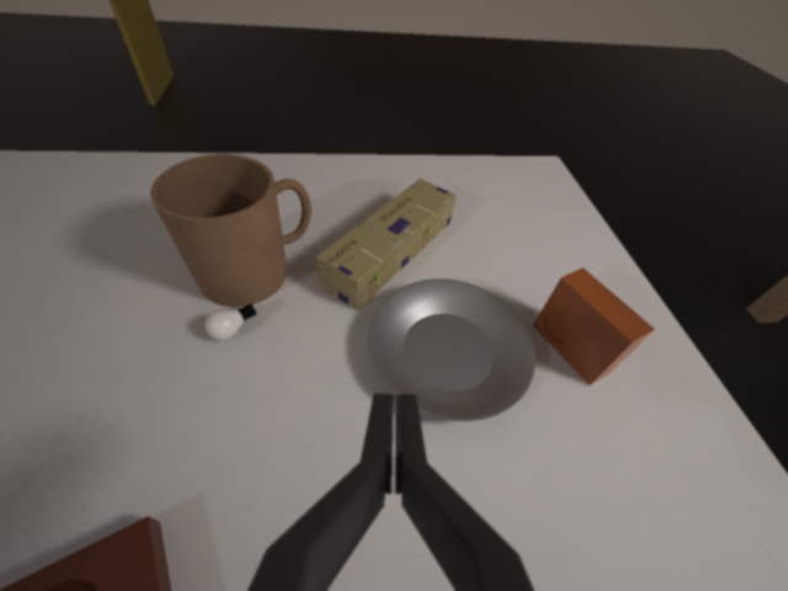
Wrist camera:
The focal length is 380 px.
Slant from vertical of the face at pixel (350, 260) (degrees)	90 degrees
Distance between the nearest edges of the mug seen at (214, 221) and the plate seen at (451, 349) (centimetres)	10.7 cm
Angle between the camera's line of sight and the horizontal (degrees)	49 degrees
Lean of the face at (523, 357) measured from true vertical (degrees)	63 degrees
